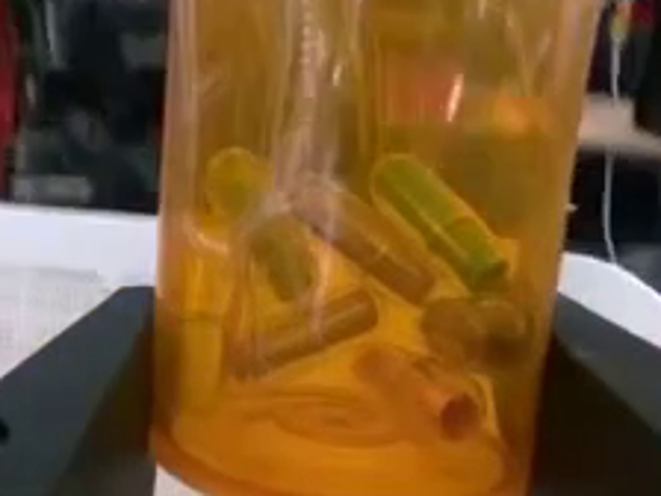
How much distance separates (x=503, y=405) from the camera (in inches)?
3.63

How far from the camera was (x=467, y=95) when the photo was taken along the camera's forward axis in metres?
0.09

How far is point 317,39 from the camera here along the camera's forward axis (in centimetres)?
8.4

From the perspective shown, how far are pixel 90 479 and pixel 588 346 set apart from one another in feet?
0.15

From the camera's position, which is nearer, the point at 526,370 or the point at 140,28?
the point at 526,370

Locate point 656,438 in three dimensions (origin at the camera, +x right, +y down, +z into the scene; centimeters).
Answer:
(2.3, 1.4, 7.3)

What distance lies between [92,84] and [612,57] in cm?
218.7

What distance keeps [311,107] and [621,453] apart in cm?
3.8

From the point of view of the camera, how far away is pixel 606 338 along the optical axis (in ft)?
0.29

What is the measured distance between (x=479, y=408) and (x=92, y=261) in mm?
332

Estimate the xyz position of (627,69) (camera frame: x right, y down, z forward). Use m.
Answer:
(0.758, -0.466, 2.525)

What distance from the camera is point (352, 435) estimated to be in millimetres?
90

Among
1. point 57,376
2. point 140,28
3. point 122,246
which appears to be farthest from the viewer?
point 140,28

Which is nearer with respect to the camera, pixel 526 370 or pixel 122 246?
pixel 526 370

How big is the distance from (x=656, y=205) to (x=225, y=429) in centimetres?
294.6

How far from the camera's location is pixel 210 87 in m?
0.09

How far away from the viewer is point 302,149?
0.283ft

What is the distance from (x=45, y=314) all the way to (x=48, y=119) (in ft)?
0.57

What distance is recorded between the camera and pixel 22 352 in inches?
15.86

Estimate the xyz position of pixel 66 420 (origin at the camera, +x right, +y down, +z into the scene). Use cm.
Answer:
(-2.0, 1.3, 7.2)

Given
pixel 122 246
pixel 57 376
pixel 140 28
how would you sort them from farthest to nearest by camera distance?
pixel 140 28, pixel 122 246, pixel 57 376

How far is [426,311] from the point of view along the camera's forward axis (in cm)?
8.8

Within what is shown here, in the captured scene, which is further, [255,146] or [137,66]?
[137,66]
